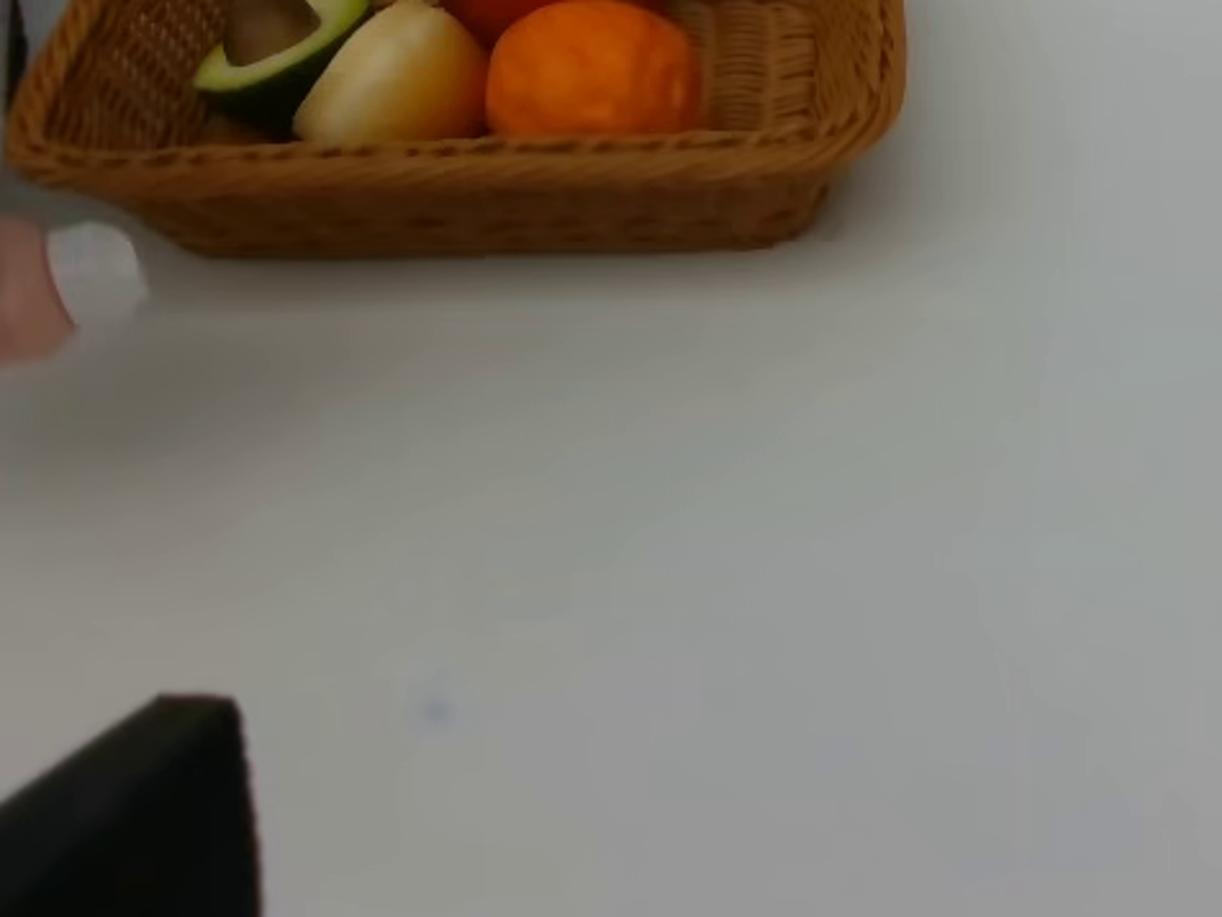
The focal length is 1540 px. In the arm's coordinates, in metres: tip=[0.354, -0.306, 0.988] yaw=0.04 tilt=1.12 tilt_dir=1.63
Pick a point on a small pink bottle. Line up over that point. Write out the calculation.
Small pink bottle: pixel (62, 281)
Spot straight below the gripper: below the image
Error right in the image ≈ -0.191 m
Error up in the image ≈ 0.213 m
Image right, in the arm's axes = (cos(yaw), sin(yaw)) = (cos(0.04), sin(0.04)) = (0.999, 0.040)
Image up, in the arm's axes = (-sin(yaw), cos(yaw)) = (-0.040, 0.999)
Move = error right × image right + error up × image up = -0.191 × (0.999, 0.040) + 0.213 × (-0.040, 0.999) = (-0.199, 0.205) m
Target = tip + move = (0.354, -0.306) + (-0.199, 0.205) = (0.155, -0.101) m
Length of the move = √((-0.199)² + 0.205²) = 0.286 m
Lined up to begin with (within 0.02 m)? 0.286 ≥ 0.02, so no
